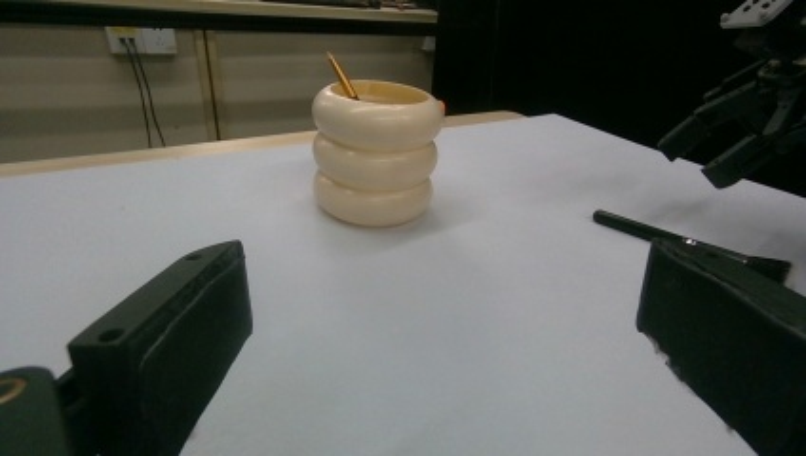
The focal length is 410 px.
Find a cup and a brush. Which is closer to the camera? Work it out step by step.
Cup: pixel (379, 128), depth ≈ 28.8 cm
Brush: pixel (620, 225), depth ≈ 37.0 cm
Depths: 28.8 < 37.0
Closer to the camera: cup
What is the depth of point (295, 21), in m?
1.10
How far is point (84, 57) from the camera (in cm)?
113.7
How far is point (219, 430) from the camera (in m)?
0.18
